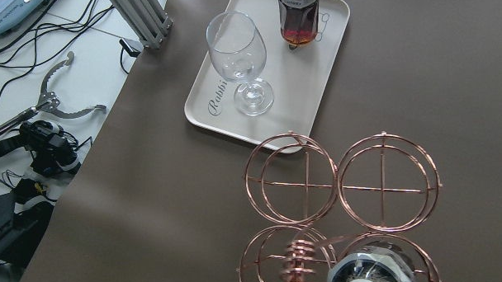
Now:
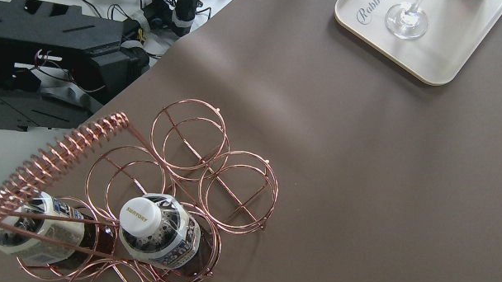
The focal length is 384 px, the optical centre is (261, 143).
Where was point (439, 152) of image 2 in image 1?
[316, 215]
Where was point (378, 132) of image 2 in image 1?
[258, 216]
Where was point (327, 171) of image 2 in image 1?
[224, 273]
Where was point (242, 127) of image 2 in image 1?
[139, 258]
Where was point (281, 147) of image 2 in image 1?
[178, 264]
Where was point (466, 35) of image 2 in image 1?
[310, 89]
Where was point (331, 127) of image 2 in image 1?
[216, 228]
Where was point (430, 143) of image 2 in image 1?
[306, 209]
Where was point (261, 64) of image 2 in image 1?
[139, 190]
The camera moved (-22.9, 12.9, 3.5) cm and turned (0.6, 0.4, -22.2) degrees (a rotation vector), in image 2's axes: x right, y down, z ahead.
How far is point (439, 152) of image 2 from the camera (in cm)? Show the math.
In image 1: (316, 215)
Lens distortion: small
Corrected for the turn = (316, 215) rotated by (-0.6, -0.4, 22.2) degrees = (281, 234)
Parallax in x = 281 - 439 = -158 px
Pixels from centre = 281 - 261 = 20 px
Depth = (focal length * move right - pixels from centre * move ahead) / parallax = (384 * (-22.9) - 20 * 3.5) / (-158) = (-8793.6 - 70) / (-158) = -8863.6 / (-158) = 56.1 cm
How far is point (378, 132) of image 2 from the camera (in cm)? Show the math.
In image 1: (258, 216)
Lens distortion: small
Corrected for the turn = (258, 216) rotated by (-0.6, -0.4, 22.2) degrees = (227, 213)
Parallax in x = 227 - 378 = -151 px
Pixels from centre = 227 - 261 = -34 px
Depth = (focal length * move right - pixels from centre * move ahead) / parallax = (384 * (-22.9) - (-34) * 3.5) / (-151) = (-8793.6 - (-119)) / (-151) = -8674.6 / (-151) = 57.4 cm
